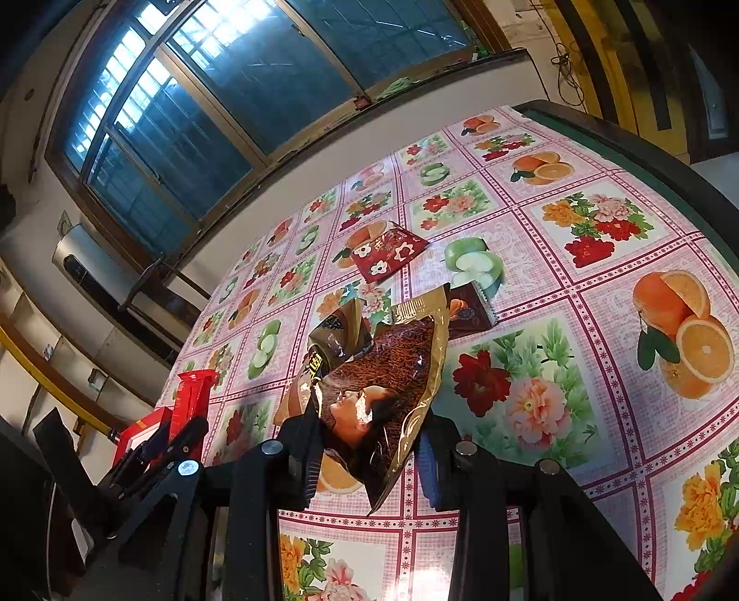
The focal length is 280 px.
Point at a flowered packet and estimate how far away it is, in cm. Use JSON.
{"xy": [383, 255], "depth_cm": 27.8}
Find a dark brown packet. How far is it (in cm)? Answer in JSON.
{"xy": [340, 336], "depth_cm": 11.1}
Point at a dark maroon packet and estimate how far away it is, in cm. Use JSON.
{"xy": [470, 314], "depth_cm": 18.5}
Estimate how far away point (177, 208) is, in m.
1.44
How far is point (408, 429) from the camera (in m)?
0.09
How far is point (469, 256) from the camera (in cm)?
22.9
